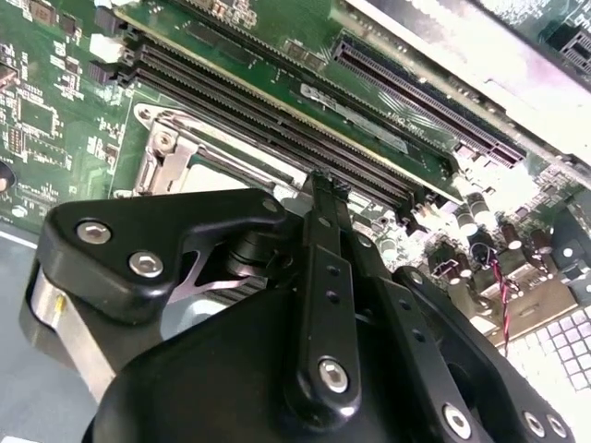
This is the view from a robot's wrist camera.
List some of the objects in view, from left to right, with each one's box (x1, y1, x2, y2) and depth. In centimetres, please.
green motherboard: [0, 0, 591, 233]; 17.3 cm
green RAM module: [115, 1, 460, 201]; 14.9 cm
red and black wire: [490, 259, 510, 357]; 17.5 cm

